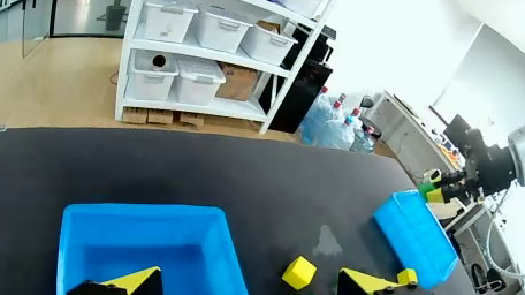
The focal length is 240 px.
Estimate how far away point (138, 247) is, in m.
0.260
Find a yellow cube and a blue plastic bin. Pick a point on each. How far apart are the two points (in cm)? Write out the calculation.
Yellow cube: at (298, 275), depth: about 29.2 cm
Blue plastic bin: at (411, 227), depth: about 41.1 cm
Difference in the image plane: about 27.0 cm
Depth difference = 41.1 - 29.2 = 11.9 cm
Straight-line distance = sqrt(difference in the image plane^2 + depth difference^2) = sqrt(27.0^2 + 11.9^2) = 29.5 cm
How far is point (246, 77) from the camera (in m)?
1.627
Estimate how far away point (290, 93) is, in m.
1.749
